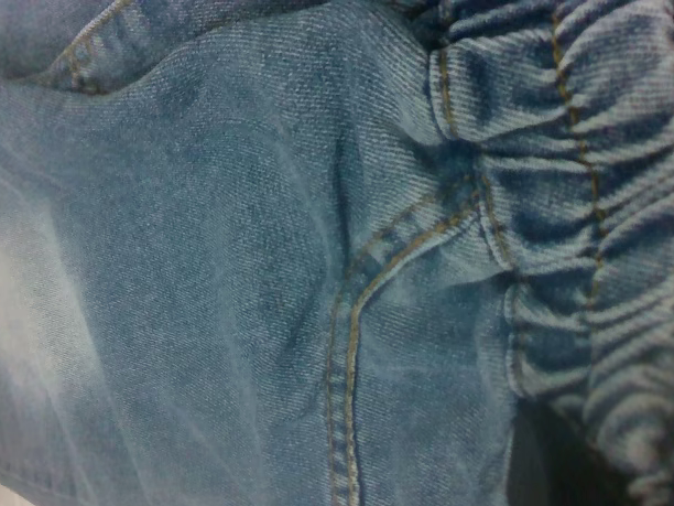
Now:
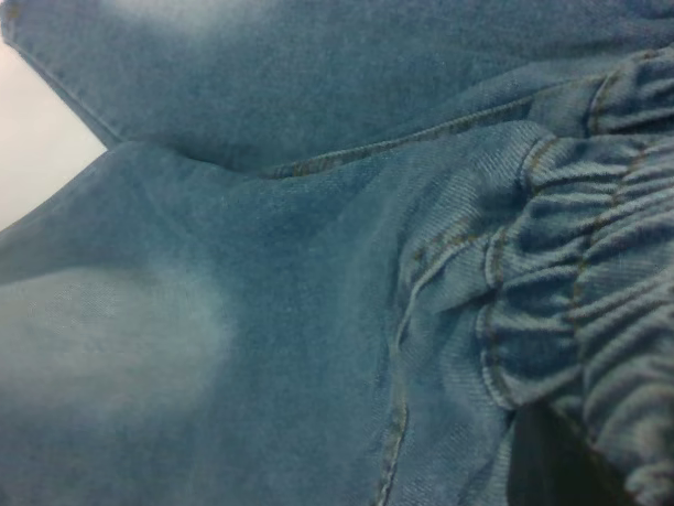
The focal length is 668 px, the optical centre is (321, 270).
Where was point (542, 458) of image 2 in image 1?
on the gripper
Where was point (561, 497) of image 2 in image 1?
on the gripper
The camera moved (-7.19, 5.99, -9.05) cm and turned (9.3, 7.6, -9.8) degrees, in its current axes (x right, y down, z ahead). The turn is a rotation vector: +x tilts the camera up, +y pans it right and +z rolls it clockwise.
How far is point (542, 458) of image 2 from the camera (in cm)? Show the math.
Same point in image 1: it moves with the camera, so can't triangulate
Depth by eye: about 10.1 cm
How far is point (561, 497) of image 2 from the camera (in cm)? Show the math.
Same point in image 1: it moves with the camera, so can't triangulate
Depth by eye: about 9.0 cm
